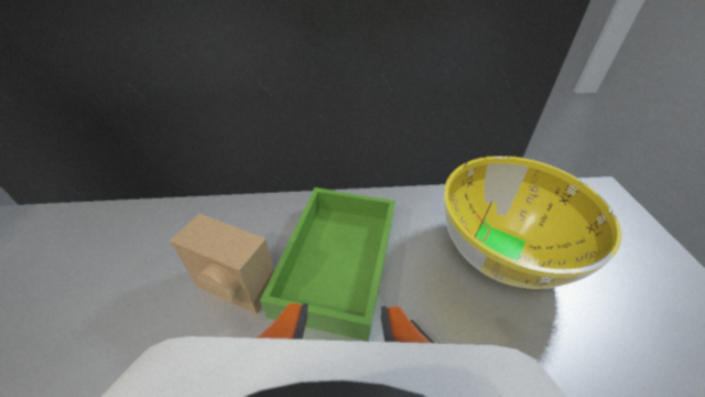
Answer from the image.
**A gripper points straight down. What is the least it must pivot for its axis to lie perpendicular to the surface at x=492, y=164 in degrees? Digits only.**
83

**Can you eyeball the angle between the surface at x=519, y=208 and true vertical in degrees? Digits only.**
39

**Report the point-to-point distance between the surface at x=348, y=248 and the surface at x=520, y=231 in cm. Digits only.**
22.3

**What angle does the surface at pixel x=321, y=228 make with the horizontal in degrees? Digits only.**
0

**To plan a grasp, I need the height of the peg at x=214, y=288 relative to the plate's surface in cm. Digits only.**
1.3

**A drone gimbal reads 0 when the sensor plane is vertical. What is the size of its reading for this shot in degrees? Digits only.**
43

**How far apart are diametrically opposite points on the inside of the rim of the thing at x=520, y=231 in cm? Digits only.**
16.6

